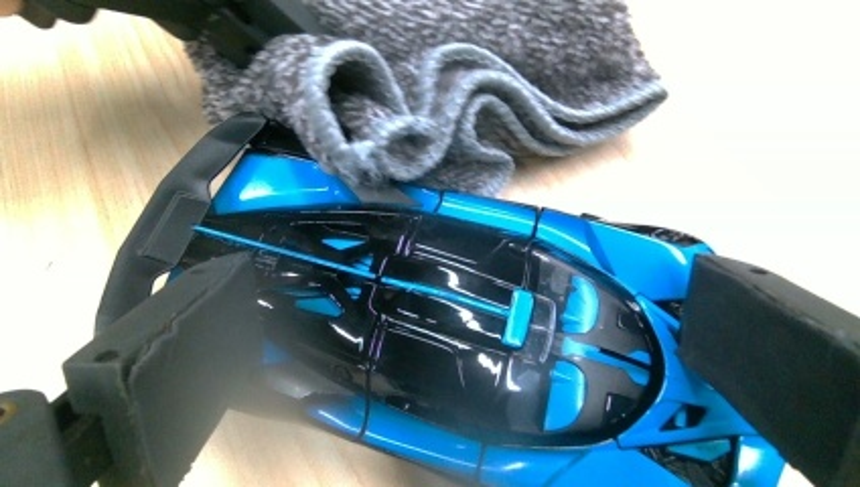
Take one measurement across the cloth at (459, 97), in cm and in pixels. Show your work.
Physical size ≈ 12.9 cm
Edges: (203, 97), (664, 97)
Size in the image = 664 - 203 = 461 px
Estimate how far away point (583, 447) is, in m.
0.087
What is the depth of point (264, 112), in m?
0.112
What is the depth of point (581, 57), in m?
0.121
